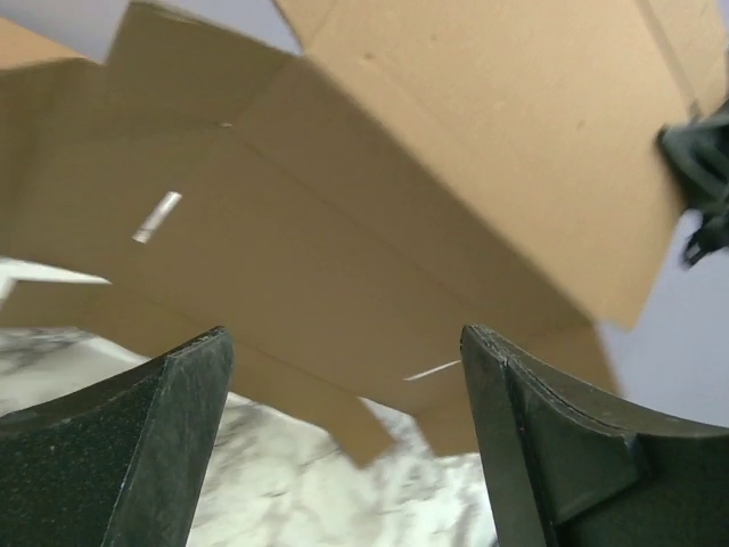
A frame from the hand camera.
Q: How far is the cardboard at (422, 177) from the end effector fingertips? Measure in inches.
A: roughly 3.9 in
